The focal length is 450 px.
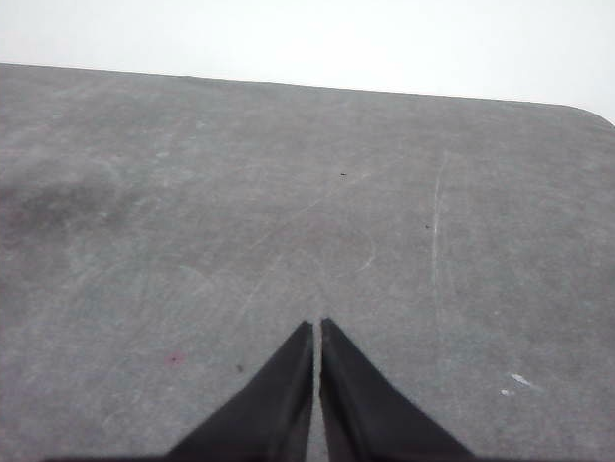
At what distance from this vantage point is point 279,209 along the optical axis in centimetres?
39.2

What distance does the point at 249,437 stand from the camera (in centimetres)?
7.2

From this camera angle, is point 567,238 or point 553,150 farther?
point 553,150

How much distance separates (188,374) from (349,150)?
1.080 feet

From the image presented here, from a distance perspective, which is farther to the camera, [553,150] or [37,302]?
[553,150]

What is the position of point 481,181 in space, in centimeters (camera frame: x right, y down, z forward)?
(17.8, -5.1, 45.9)

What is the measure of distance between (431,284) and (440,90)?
0.456 meters

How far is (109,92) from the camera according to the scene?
24.26 inches

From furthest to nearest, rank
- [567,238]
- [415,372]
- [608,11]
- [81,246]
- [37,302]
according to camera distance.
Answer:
1. [608,11]
2. [567,238]
3. [81,246]
4. [37,302]
5. [415,372]

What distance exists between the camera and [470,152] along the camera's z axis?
0.520 m

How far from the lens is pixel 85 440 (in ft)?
0.698

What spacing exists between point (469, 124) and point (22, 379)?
0.557 m

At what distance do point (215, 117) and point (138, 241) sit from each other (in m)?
0.267

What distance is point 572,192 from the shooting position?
17.65 inches

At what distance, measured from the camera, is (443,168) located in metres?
0.479

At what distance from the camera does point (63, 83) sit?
0.637 meters

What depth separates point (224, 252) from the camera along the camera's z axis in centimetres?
33.7

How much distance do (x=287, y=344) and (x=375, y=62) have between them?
0.632m

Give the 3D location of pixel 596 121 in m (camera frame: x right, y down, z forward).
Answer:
(0.413, -0.156, 0.637)

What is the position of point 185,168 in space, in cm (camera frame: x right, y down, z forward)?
(-12.0, -6.1, 44.5)

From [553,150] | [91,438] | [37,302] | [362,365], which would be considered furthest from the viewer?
[553,150]

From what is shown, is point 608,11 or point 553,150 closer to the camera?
point 553,150

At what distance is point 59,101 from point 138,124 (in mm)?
136
